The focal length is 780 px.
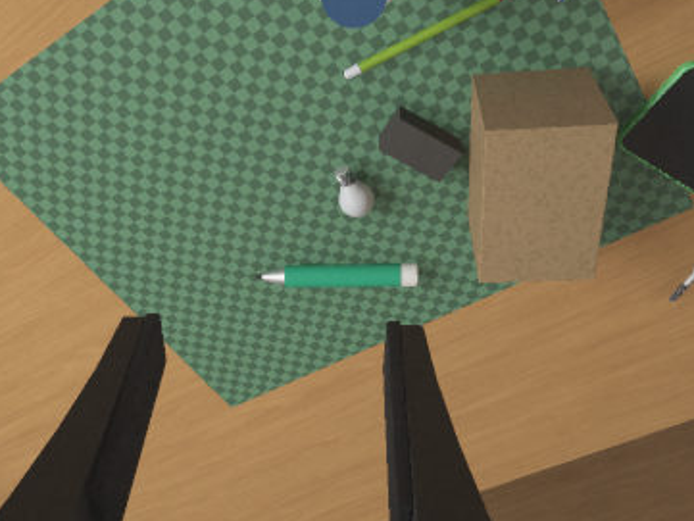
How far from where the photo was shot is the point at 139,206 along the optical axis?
602 millimetres

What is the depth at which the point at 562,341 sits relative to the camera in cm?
67.2

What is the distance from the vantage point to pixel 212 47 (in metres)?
0.523

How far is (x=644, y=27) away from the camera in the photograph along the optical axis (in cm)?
50.8

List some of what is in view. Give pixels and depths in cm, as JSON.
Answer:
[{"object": "bulb", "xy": [354, 193], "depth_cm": 56.4}, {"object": "marker", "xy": [343, 275], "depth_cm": 61.6}, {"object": "pen", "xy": [427, 33], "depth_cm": 50.6}, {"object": "block", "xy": [420, 145], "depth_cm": 53.8}]

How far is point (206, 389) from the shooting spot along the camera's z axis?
28.48 inches

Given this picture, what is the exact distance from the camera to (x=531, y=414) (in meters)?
0.727

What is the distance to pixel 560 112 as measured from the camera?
0.475 meters

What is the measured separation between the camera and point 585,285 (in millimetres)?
635
